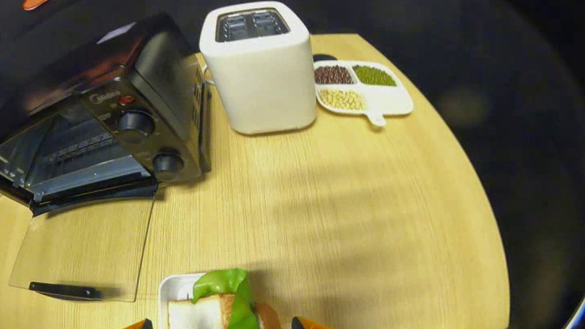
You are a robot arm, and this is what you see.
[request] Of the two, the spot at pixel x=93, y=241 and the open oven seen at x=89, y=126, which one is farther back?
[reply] open oven seen at x=89, y=126
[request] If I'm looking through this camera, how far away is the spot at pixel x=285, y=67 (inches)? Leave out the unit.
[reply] 11.2
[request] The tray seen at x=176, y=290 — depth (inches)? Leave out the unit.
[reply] 9.1
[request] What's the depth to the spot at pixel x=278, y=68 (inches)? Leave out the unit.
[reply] 11.1
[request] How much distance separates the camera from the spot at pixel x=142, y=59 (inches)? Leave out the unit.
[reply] 8.5
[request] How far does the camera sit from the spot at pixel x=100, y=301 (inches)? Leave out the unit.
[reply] 8.5
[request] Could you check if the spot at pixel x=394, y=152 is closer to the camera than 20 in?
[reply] Yep.
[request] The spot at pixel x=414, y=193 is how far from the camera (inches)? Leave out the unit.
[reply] 12.7
